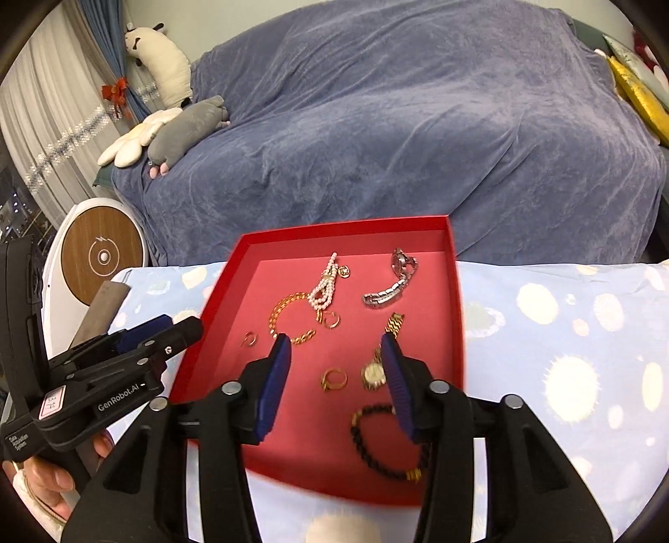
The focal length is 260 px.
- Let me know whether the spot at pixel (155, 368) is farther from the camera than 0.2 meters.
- no
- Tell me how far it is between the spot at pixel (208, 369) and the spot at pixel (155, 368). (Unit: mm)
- about 142 millimeters
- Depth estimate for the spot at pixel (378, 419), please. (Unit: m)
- about 0.178 meters
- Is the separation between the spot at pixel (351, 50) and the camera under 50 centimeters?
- no
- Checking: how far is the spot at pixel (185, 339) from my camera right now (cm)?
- about 14.9 centimeters
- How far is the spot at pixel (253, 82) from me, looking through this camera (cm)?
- about 95.1 centimeters
